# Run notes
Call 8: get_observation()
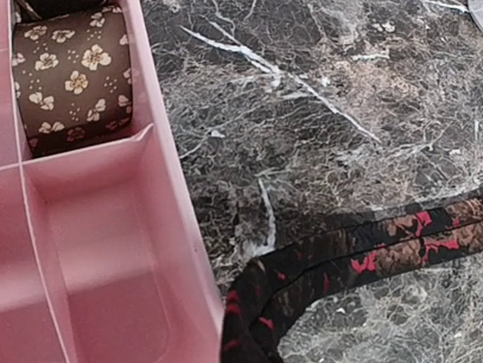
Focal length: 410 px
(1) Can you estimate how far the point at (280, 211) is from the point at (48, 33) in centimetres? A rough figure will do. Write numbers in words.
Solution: Seventeen centimetres
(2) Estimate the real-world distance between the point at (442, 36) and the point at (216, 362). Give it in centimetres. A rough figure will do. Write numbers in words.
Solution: Thirty-eight centimetres
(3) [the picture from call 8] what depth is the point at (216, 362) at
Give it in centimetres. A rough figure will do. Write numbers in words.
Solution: Fifteen centimetres
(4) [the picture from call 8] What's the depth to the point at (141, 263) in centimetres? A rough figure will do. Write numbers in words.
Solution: Twenty-two centimetres
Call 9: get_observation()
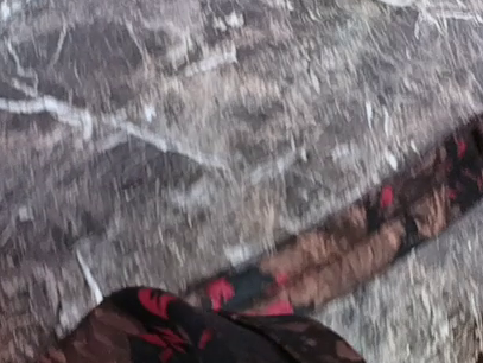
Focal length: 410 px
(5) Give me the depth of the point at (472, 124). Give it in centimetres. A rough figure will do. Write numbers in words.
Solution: Thirty-five centimetres
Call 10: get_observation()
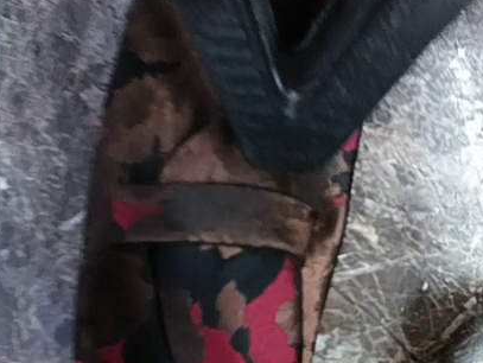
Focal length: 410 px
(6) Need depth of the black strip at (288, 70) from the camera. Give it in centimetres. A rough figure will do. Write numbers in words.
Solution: Seven centimetres
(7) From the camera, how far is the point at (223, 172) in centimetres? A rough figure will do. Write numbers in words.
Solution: Nine centimetres
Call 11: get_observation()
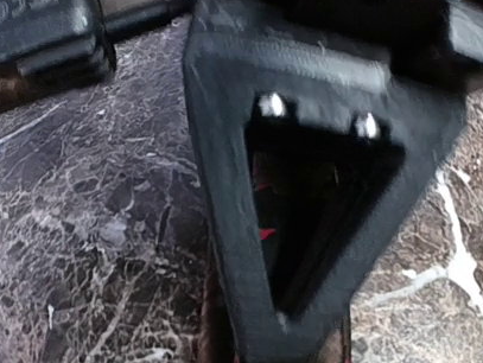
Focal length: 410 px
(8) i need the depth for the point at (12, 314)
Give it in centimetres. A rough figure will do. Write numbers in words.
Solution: Twelve centimetres
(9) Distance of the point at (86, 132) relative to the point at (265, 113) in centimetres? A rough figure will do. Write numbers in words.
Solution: Thirteen centimetres
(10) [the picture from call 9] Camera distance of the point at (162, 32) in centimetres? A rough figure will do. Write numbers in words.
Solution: Twenty-eight centimetres
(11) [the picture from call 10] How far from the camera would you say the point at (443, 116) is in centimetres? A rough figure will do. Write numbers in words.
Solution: Ten centimetres
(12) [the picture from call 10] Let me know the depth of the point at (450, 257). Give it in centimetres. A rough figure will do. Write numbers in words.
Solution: Nine centimetres
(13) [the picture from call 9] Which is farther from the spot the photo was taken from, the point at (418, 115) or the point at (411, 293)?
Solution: The point at (418, 115)
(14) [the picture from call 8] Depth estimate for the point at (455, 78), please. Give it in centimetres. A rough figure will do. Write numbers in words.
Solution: Thirty-six centimetres
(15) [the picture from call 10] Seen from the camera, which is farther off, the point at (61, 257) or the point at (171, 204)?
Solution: The point at (61, 257)
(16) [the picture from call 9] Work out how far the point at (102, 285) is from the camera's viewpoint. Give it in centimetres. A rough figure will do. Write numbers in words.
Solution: Twenty-one centimetres
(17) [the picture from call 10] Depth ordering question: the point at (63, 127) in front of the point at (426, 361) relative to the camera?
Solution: No
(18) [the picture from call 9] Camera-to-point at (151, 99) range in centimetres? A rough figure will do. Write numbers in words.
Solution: Twenty-six centimetres
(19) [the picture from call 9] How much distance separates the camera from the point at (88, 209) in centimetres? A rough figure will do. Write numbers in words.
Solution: Twenty-two centimetres
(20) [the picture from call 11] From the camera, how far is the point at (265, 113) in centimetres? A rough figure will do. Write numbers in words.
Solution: Eight centimetres
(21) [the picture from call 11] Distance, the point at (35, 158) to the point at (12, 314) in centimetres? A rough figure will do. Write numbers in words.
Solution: Eight centimetres
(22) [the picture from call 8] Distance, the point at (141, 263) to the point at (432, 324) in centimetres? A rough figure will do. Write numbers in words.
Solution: Twenty-one centimetres
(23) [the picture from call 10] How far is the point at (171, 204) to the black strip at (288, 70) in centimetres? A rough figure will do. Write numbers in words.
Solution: Four centimetres
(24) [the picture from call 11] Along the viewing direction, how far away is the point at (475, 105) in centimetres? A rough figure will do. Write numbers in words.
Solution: Twenty-two centimetres
